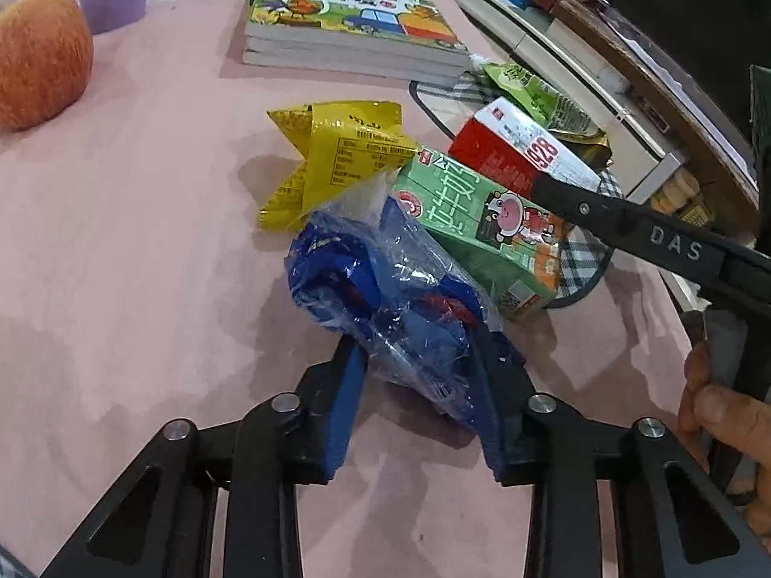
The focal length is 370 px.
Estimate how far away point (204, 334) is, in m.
0.12
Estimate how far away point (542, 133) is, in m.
0.22
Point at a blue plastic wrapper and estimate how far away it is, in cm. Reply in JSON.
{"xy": [364, 269], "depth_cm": 10.6}
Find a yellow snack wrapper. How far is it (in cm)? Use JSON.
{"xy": [344, 141], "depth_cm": 13.7}
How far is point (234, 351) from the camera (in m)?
0.12
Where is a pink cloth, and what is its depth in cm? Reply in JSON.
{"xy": [119, 296], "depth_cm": 11.4}
